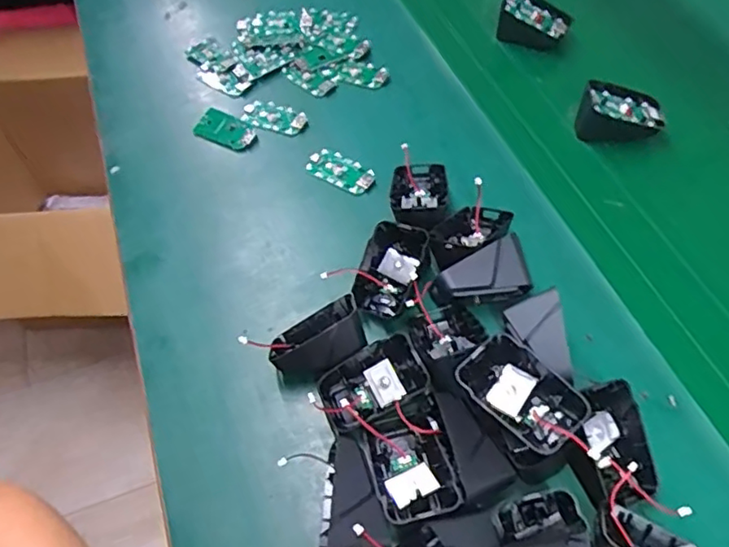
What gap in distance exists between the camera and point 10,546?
28.6 centimetres

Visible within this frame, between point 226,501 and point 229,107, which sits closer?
point 226,501

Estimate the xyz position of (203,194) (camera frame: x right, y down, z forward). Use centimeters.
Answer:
(-14.4, -7.1, 52.4)

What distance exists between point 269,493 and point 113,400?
972 mm

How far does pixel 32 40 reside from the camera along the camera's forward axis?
1264 millimetres

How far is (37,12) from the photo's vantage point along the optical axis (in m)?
1.188

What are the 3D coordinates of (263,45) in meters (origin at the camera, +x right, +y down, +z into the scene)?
(-0.108, -0.243, 0.629)

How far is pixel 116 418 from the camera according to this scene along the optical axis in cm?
121.1

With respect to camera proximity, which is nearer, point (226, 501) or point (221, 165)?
point (226, 501)

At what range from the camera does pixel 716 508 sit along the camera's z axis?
368 mm

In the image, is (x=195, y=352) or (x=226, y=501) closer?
(x=226, y=501)

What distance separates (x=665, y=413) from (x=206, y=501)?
0.982 feet

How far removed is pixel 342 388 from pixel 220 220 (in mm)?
191

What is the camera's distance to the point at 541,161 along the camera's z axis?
1.767 ft

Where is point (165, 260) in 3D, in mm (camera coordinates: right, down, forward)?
(-163, -10, 477)

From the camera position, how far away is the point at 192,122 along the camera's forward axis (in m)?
0.567

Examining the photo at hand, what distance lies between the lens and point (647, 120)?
0.529 metres

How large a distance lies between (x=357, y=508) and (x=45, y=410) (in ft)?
3.822

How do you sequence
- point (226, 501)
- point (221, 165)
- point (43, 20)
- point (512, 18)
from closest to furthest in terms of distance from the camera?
1. point (226, 501)
2. point (221, 165)
3. point (512, 18)
4. point (43, 20)

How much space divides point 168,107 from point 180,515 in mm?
398

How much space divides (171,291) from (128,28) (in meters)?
0.370

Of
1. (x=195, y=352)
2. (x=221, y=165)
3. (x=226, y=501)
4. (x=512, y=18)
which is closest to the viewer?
(x=226, y=501)

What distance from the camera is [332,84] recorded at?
1.950 feet
